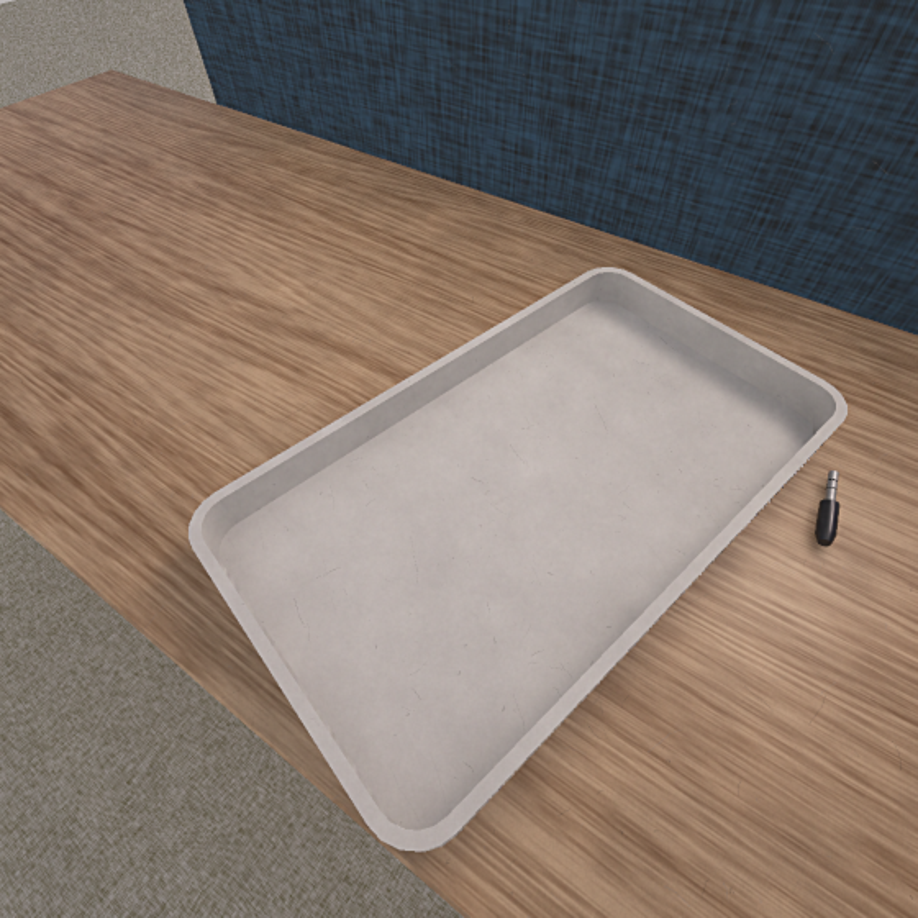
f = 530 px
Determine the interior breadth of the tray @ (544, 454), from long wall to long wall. 8.5 inches.
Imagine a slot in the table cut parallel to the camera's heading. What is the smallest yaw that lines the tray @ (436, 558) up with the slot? 49°.
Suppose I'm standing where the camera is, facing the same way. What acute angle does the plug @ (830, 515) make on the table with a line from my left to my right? 62°.
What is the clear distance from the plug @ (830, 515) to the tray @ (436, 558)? 0.6 inches.
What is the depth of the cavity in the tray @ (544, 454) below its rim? 1.2 inches.
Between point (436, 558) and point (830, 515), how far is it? 10.3 inches.
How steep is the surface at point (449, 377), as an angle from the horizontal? 89°.
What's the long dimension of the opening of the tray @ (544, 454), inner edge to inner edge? 15.5 inches.
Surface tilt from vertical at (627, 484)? 90°.
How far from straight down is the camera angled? 37°.
